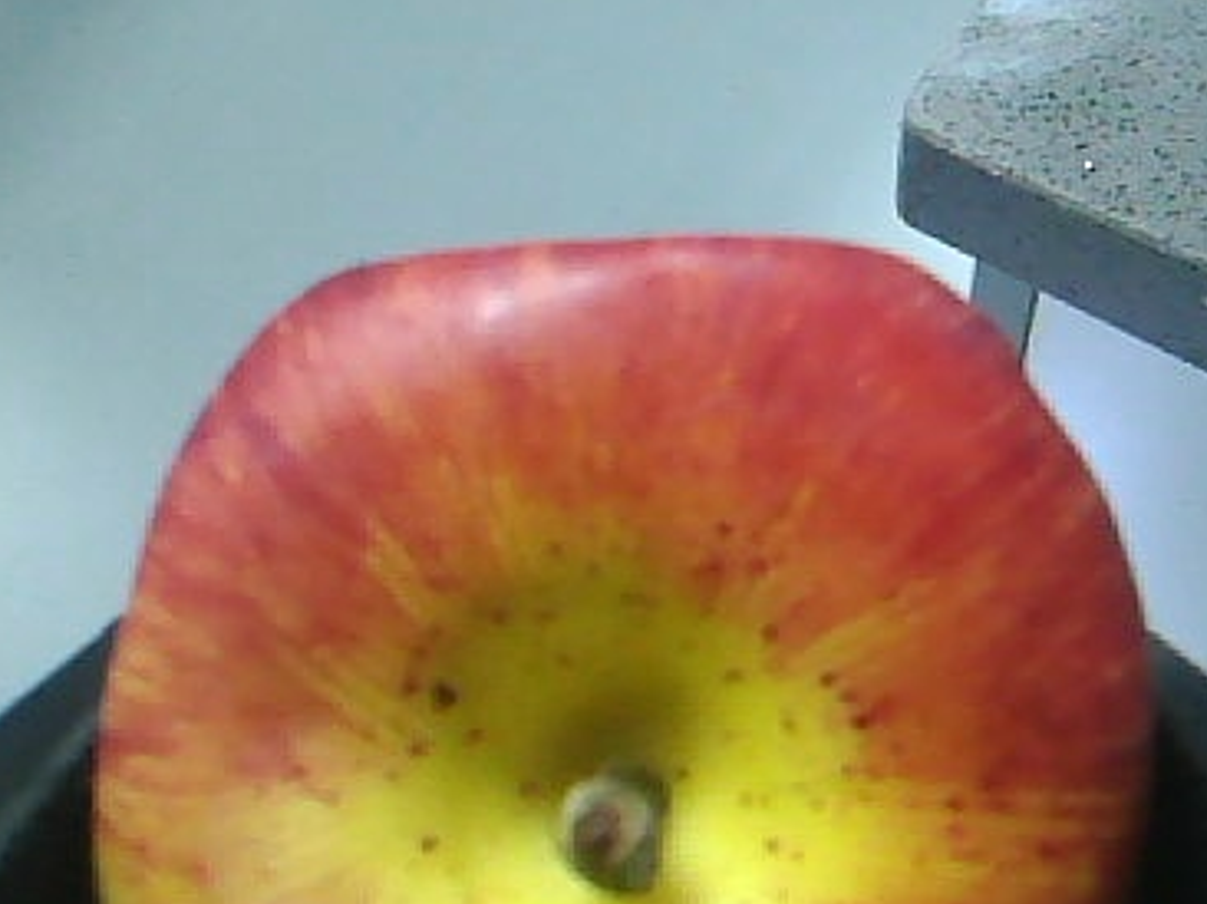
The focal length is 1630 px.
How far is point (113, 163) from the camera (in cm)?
151.3
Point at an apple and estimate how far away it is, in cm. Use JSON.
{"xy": [618, 687], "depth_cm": 9.5}
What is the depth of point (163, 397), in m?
1.37
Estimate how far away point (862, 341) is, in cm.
9.8
